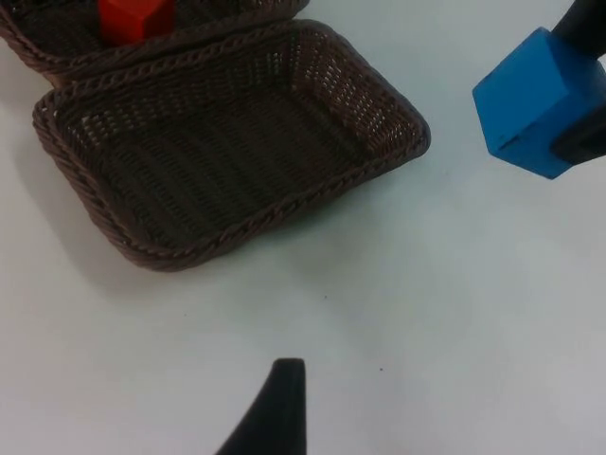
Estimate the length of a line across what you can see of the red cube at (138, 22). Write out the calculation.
Actual span ~ 6.7 cm
Edges: (100, 22), (173, 22)
Apparent span = 173 - 100 = 73 px
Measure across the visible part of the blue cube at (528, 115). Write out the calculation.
Actual span ~ 6.7 cm
Edges: (506, 160), (566, 43)
Apparent span = sqrt((566 - 506)**2 + (160 - 43)**2) = 131 px
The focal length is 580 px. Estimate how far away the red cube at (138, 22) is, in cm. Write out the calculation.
Distance = focal length * actual span / apparent span = 580 * 6.7 / 73 = 53.2 cm
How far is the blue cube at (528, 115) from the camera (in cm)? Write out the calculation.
Distance = focal length * actual span / apparent span = 580 * 6.7 / 131 = 29.7 cm
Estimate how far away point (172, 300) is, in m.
0.441
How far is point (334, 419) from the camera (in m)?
0.410
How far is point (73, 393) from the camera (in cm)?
38.8
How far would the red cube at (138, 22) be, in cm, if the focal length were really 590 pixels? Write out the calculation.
Distance = focal length * actual span / apparent span = 590 * 6.7 / 73 = 54.2 cm
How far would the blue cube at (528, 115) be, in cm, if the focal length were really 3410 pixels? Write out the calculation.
Distance = focal length * actual span / apparent span = 3410 * 6.7 / 131 = 174.4 cm
